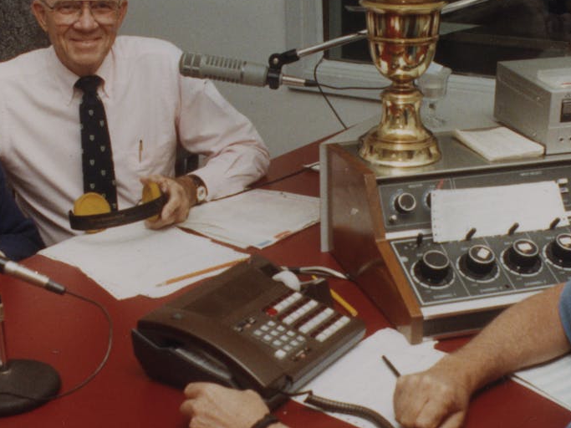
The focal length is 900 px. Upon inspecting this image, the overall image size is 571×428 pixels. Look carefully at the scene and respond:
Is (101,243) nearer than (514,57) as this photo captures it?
Yes

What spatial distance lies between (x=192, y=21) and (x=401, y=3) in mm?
1651

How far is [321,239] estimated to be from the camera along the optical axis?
1776 millimetres

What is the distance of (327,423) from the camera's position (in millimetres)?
1185

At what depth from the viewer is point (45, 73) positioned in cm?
230

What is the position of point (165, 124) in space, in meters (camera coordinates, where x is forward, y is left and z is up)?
(2.42, 0.32, 0.24)

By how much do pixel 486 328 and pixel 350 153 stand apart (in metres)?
0.46

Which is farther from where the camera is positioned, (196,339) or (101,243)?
(101,243)

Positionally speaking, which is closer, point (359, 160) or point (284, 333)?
point (284, 333)

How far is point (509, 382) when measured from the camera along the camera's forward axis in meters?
1.30

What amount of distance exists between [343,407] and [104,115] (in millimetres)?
1344

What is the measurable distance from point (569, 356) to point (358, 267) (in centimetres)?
39

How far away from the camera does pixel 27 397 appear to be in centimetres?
121

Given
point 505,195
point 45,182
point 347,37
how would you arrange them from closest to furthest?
point 505,195 < point 347,37 < point 45,182

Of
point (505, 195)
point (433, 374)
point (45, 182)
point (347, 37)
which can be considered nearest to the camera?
point (433, 374)

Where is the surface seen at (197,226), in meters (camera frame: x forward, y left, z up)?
(1.89, 0.19, -0.03)

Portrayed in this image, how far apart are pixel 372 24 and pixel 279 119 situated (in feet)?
4.80

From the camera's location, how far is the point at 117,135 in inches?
93.3

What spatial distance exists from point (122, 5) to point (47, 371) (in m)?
1.28

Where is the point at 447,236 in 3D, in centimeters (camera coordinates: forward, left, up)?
(152, -27, -4)

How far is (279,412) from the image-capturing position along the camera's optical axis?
1205 millimetres

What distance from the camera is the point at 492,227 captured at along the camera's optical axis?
60.5 inches

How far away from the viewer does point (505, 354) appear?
1.28m
